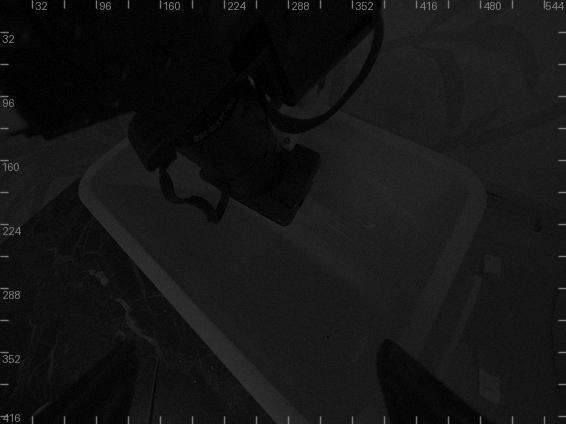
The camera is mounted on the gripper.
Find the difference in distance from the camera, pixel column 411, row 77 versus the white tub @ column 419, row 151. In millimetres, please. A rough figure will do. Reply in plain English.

Pixel column 411, row 77 is farther by 168 mm.

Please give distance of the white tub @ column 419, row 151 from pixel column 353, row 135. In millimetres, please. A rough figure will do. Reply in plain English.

I get 62 mm.

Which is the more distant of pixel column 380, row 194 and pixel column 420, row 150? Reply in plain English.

Pixel column 380, row 194 is further away.

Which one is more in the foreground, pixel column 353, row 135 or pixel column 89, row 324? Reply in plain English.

Pixel column 353, row 135 is closer.

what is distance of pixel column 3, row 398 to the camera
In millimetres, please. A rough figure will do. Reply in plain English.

278 mm, roughly.

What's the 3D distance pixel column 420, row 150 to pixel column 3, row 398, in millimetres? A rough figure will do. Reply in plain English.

About 585 mm.

